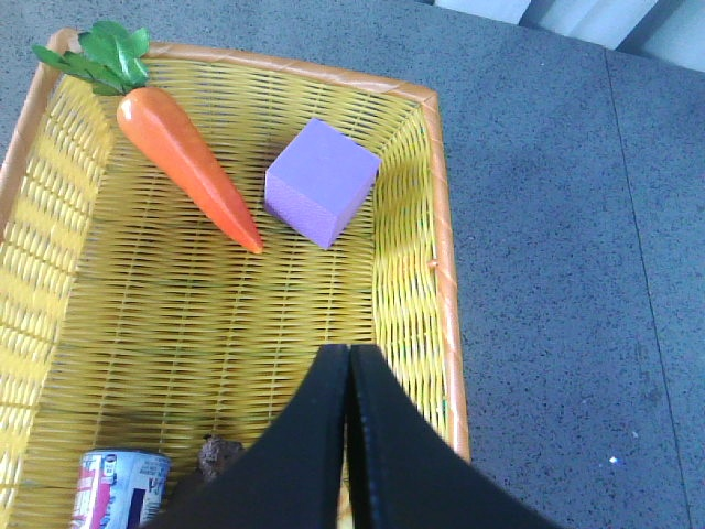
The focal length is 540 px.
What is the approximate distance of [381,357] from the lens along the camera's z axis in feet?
0.346

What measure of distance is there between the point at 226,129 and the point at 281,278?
12.7 cm

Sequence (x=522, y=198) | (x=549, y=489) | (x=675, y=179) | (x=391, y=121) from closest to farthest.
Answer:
(x=549, y=489)
(x=391, y=121)
(x=522, y=198)
(x=675, y=179)

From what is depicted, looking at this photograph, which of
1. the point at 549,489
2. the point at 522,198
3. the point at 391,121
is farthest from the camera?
the point at 522,198

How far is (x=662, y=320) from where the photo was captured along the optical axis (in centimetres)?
47.5

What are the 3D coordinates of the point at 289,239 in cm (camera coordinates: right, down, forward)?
(-4.6, -0.9, 41.7)

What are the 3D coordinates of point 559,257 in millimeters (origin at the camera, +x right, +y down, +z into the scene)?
(184, 5, 477)

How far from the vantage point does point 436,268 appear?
1.230ft

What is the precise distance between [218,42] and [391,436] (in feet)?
1.566

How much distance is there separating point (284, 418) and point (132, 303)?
321 mm

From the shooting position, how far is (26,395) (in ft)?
1.066

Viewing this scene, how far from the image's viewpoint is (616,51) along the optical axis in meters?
0.601

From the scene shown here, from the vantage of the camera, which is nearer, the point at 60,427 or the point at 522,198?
the point at 60,427

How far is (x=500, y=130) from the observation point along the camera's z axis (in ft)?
1.702

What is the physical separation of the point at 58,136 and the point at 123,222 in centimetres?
7.0

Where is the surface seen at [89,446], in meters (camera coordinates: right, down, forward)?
(-0.157, 0.118, 0.332)

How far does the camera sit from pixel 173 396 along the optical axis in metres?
0.354

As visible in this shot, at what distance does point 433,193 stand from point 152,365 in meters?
0.228

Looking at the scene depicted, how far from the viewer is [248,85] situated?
16.20 inches

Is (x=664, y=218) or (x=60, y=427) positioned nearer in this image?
(x=60, y=427)

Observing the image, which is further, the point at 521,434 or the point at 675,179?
the point at 675,179

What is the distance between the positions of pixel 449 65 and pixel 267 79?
21.2 centimetres

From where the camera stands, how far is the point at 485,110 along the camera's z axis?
1.720 feet
